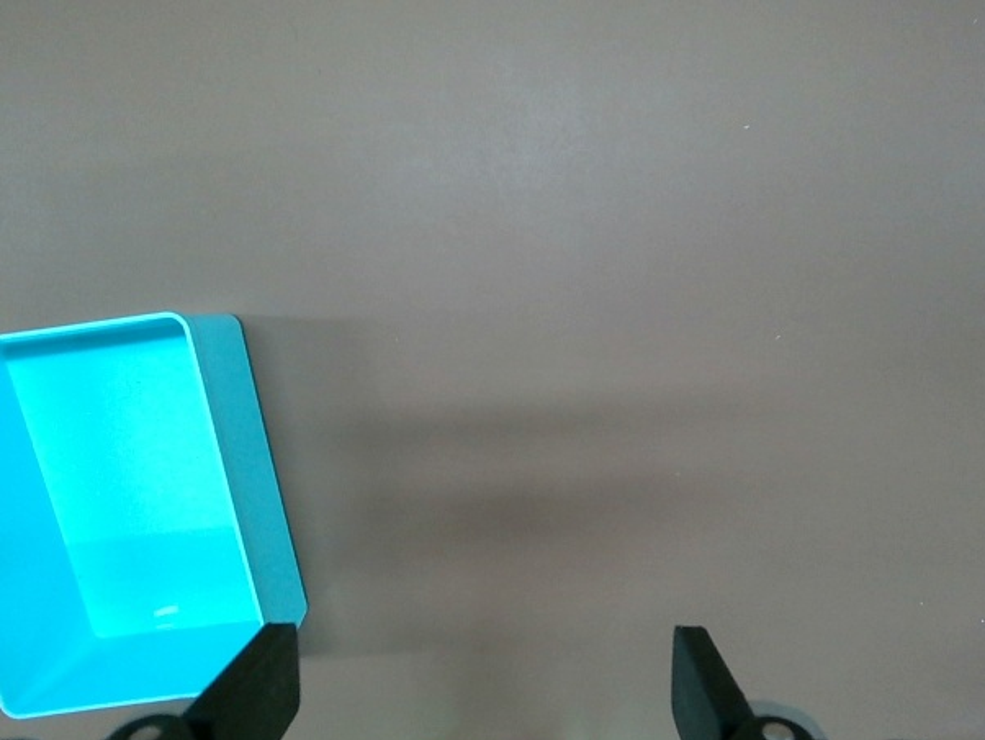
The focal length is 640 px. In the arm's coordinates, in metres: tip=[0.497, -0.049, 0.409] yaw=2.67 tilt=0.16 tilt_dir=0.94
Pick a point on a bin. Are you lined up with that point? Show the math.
Bin: pixel (247, 477)
Where the gripper would land: (528, 355)
Offset right in the image: about -0.239 m
Offset up in the image: about -0.089 m
Image right, in the arm's axes = (cos(yaw), sin(yaw)) = (cos(2.67), sin(2.67)) = (-0.891, 0.454)
Image up, in the arm's axes = (-sin(yaw), cos(yaw)) = (-0.454, -0.891)
Move = offset right * image right + offset up * image up = -0.239 * (-0.891, 0.454) + (-0.089) * (-0.454, -0.891) = (0.253, -0.029) m
Goal = tip + move = (0.497, -0.049) + (0.253, -0.029) = (0.750, -0.078) m
Distance to move = sqrt(0.253^2 + (-0.029)^2) = 0.255 m
Lined up (within 0.02 m)? 0.255 >= 0.02, so no
